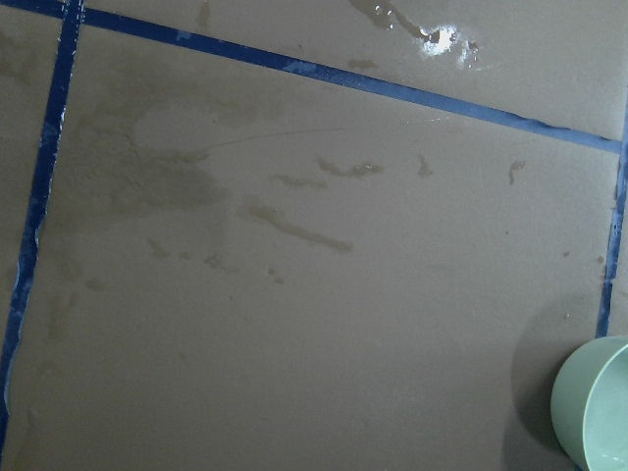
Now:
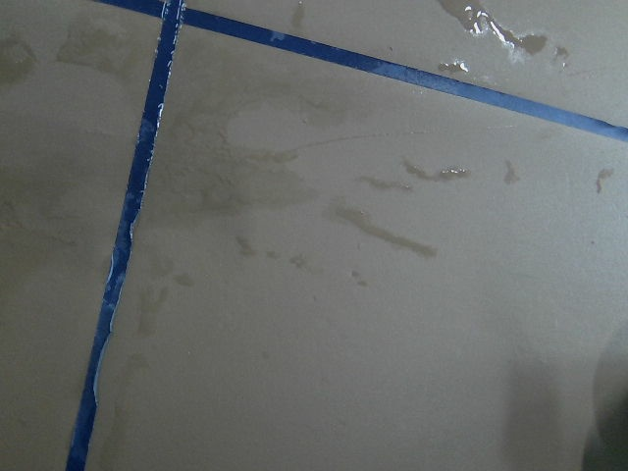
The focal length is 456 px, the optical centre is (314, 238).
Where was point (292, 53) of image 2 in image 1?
[200, 52]
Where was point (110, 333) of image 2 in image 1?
[19, 341]
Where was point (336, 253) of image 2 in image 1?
[251, 252]
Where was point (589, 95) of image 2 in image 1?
[500, 89]
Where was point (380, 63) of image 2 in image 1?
[290, 61]
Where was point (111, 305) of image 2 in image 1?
[19, 313]
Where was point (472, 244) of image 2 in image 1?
[388, 238]
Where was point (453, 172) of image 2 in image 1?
[367, 167]
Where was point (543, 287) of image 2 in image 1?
[459, 277]
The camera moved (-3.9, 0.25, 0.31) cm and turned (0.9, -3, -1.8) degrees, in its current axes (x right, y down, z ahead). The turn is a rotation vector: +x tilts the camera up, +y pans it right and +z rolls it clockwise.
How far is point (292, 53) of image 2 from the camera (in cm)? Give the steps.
In image 1: (200, 52)
Lens distortion: small
Without the rotation = (200, 52) rotated by (-0.9, 3, 1.8) degrees = (231, 59)
Parallax in x = 231 - 292 = -61 px
Pixels from centre = 231 - 314 = -83 px
Depth = (focal length * move right - pixels from centre * move ahead) / parallax = (456 * (-3.9) - (-83) * 0.31) / (-61) = (-1778.4 - (-25.73)) / (-61) = -1752.67 / (-61) = 28.7 cm
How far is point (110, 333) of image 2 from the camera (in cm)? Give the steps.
In image 1: (19, 341)
Lens distortion: small
Without the rotation = (19, 341) rotated by (-0.9, 3, 1.8) degrees = (48, 336)
Parallax in x = 48 - 110 = -62 px
Pixels from centre = 48 - 314 = -266 px
Depth = (focal length * move right - pixels from centre * move ahead) / parallax = (456 * (-3.9) - (-266) * 0.31) / (-62) = (-1778.4 - (-82.46)) / (-62) = -1695.94 / (-62) = 27.4 cm
